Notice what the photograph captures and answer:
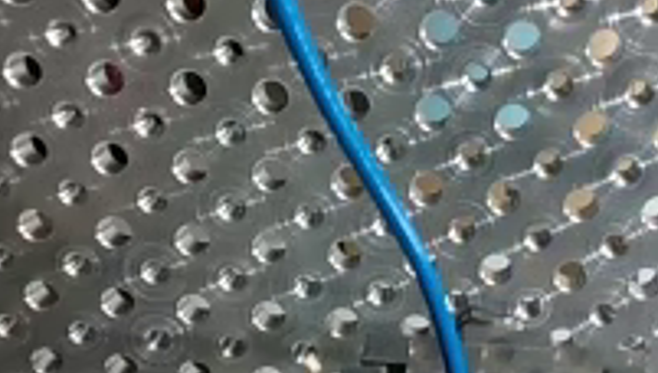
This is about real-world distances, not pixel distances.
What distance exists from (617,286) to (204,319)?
0.11m

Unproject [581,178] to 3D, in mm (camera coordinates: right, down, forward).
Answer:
(64, -3, 247)

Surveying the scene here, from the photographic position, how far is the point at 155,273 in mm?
276

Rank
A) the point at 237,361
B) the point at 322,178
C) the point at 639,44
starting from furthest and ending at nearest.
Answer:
the point at 237,361, the point at 322,178, the point at 639,44

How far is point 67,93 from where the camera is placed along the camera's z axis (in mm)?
261

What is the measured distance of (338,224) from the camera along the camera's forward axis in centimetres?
26.0

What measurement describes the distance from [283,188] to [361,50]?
0.04 metres

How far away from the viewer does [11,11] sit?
0.842 feet

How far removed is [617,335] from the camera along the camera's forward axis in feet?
0.85

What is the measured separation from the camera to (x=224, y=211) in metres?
0.27

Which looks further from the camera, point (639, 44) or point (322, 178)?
point (322, 178)

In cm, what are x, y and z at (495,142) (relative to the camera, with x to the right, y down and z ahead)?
(4.2, -1.1, 24.7)

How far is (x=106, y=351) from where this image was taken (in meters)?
0.28

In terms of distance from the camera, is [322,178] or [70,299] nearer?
[322,178]

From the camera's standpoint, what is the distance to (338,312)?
0.27 m

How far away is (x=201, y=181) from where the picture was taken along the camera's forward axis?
0.26 meters

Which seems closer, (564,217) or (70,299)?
(564,217)

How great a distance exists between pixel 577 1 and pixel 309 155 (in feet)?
0.25

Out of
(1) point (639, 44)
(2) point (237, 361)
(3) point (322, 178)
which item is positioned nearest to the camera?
(1) point (639, 44)

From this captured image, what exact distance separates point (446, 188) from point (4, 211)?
0.378 ft

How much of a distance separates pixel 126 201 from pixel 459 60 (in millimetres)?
94

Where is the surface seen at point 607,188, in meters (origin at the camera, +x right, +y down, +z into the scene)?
(0.071, 0.000, 0.246)

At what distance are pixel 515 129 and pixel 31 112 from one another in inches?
4.76
